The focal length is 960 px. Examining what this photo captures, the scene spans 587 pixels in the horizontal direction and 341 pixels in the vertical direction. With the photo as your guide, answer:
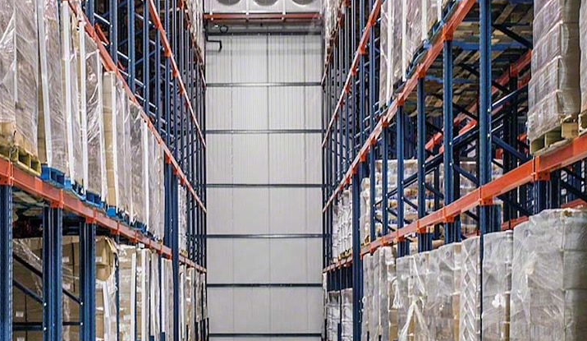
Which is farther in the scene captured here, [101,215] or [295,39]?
[295,39]

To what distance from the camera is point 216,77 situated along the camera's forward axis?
92.9 ft

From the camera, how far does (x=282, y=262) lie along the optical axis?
1094 inches

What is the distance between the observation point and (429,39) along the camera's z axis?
10003 millimetres

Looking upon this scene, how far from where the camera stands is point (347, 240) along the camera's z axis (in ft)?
65.1

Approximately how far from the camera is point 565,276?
5.63m

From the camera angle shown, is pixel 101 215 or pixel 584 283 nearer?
pixel 584 283

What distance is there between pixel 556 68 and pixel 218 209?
22.3 metres

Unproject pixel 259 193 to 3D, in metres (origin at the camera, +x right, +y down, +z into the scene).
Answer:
(-1.01, 0.67, 28.01)

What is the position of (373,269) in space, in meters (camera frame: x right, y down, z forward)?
(1.18, 1.45, 14.30)

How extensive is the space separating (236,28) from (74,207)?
2027cm

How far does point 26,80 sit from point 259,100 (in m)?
21.7

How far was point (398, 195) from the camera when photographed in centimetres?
1329

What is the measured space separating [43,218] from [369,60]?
27.3 ft

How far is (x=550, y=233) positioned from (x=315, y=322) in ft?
73.0

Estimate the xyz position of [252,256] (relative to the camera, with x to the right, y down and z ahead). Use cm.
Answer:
(-119, 249, 2778)

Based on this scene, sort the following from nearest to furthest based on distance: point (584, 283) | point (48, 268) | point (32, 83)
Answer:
point (584, 283) → point (32, 83) → point (48, 268)

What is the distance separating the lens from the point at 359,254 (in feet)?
59.7

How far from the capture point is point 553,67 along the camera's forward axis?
20.0ft

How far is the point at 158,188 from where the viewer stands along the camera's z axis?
1462 centimetres

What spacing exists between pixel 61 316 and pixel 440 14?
4559 millimetres

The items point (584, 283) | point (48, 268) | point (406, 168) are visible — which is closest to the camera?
point (584, 283)

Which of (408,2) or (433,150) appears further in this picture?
(433,150)
